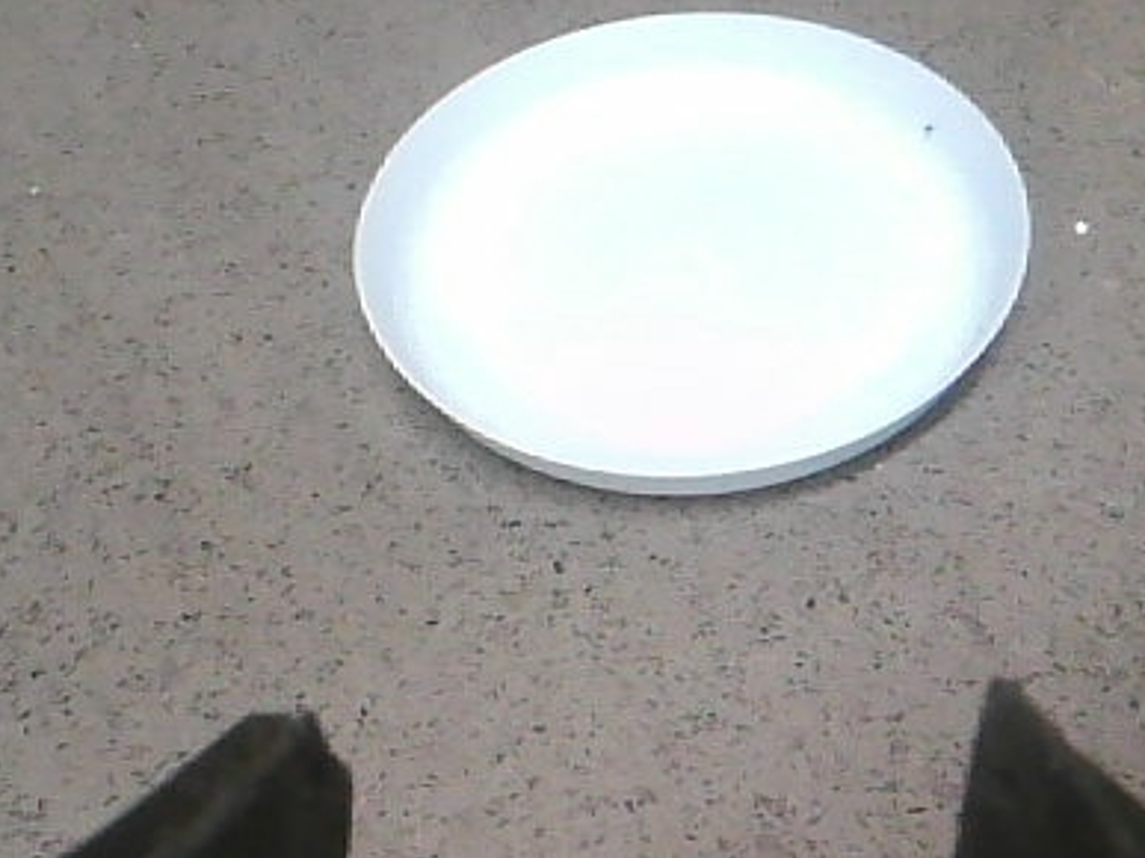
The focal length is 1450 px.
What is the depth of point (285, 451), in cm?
38.3
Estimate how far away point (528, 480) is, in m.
0.372
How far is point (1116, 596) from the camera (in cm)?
33.9
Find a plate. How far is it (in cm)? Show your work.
Location: (687, 252)
Endpoints: (356, 254), (1025, 254)
Span in pixels = 1025 - 356 = 669 px
Physical span: about 18.2 cm
Depth = focal length * physical span / span in pixels = 1450 * 18.2 / 669 = 39.4 cm
